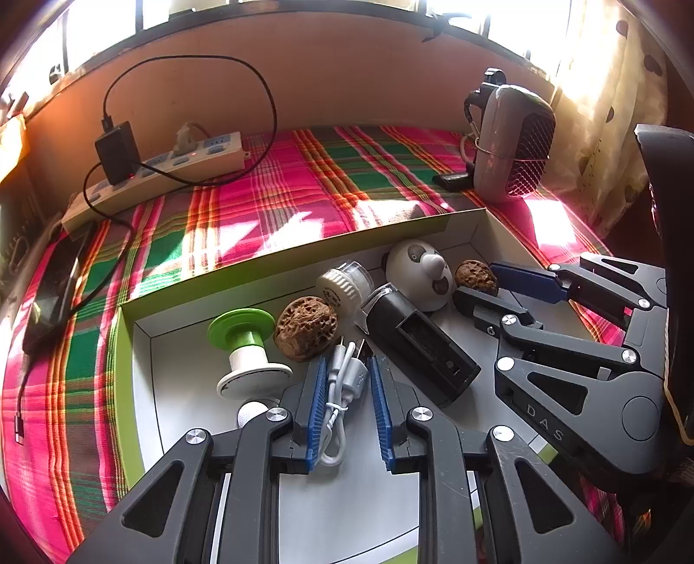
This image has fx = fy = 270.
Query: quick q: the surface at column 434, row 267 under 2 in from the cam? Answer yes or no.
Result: no
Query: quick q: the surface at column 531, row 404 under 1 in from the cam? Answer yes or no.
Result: no
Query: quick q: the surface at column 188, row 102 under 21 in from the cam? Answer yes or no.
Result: yes
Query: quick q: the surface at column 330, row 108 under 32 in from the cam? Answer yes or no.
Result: yes
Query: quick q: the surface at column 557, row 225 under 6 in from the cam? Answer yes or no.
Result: no
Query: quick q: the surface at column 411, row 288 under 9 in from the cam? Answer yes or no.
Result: yes
